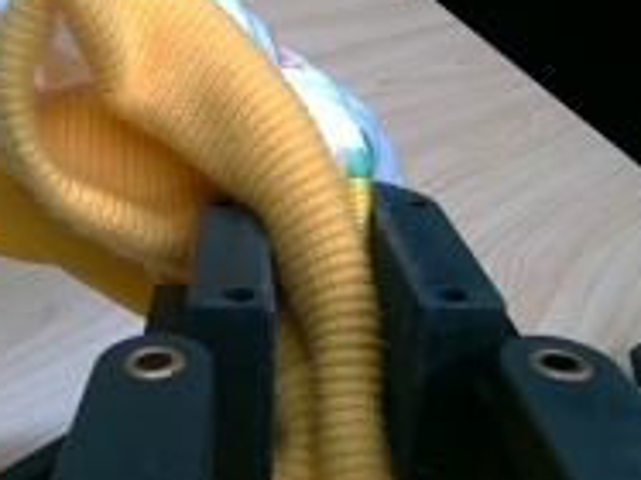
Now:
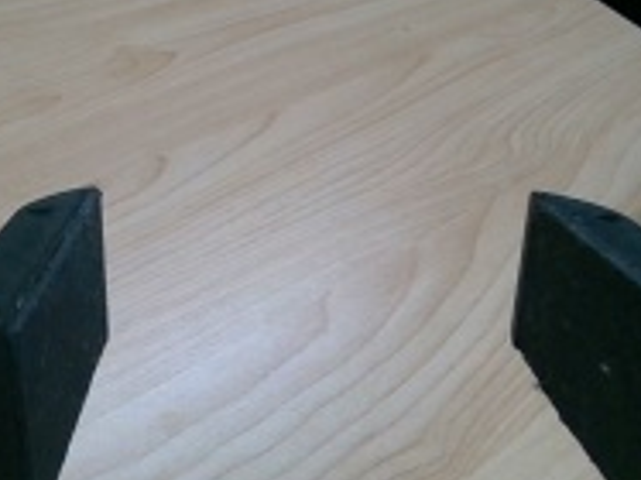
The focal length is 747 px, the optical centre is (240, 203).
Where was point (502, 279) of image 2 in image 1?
hidden
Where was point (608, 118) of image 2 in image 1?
[580, 244]
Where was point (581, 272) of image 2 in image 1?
on the gripper
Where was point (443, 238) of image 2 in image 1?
hidden
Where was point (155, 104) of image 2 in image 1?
hidden
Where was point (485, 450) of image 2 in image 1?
out of view
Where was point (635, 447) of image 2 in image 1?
on the gripper
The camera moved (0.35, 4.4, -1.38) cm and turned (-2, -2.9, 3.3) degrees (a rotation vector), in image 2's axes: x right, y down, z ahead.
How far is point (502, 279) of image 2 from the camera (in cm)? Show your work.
Same point in image 1: hidden, so can't triangulate
Depth ≈ 31.9 cm
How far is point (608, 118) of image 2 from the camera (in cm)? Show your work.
Same point in image 1: (580, 244)
Lens distortion: small
Without the rotation = (580, 244) rotated by (2, 2.9, -3.3) degrees = (628, 197)
Parallax in y = 197 - 118 = 79 px
Pixels from centre = 197 - 203 = -6 px
Depth = (focal length · move down - pixels from centre · move ahead) / parallax = (747 · 4.4 - (-6) · (-1.38)) / 79 = (3286.8 - 8.28) / 79 = 3278.52 / 79 = 41.5 cm
